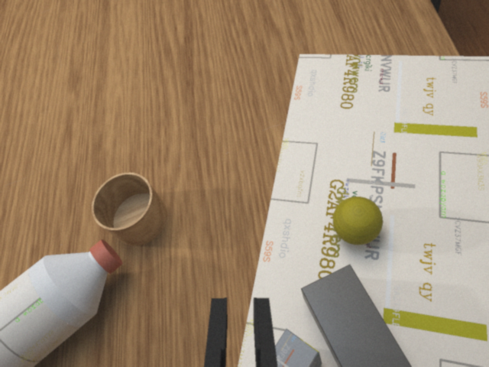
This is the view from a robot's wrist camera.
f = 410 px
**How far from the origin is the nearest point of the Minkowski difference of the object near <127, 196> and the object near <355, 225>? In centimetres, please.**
17

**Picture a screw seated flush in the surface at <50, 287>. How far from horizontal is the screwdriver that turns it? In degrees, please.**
73

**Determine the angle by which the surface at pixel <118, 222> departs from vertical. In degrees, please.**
90

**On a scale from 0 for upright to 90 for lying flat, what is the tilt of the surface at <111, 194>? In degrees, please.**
1

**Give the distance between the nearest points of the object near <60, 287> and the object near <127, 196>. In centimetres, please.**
1

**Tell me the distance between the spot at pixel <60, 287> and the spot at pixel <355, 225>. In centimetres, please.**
25

